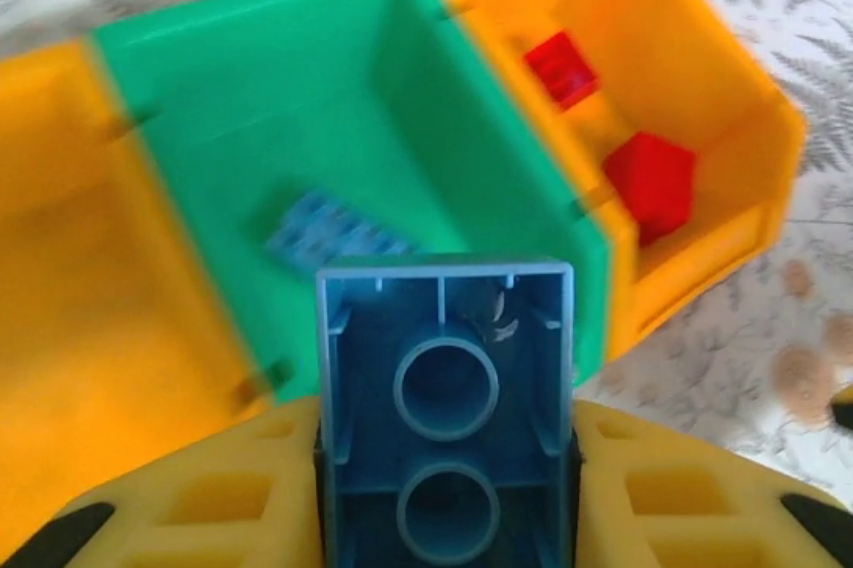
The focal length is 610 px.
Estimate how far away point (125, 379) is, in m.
0.225
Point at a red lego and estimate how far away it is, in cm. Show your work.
Position in the image: (650, 169)
Opposite edges: (635, 135), (681, 226)
Size in pixels = √((681 - 635)² + (226 - 135)²) = 102 px
Physical size ≈ 4.7 cm
Depth = focal length · physical size / size in pixels = 610 · 4.7 / 102 = 28.1 cm
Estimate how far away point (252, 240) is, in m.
0.255
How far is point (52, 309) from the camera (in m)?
0.227
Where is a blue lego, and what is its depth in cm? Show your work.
Position in the image: (445, 352)
Opposite edges: (321, 420), (568, 420)
Size in pixels = 568 - 321 = 247 px
Physical size ≈ 3.1 cm
Depth = focal length · physical size / size in pixels = 610 · 3.1 / 247 = 7.7 cm
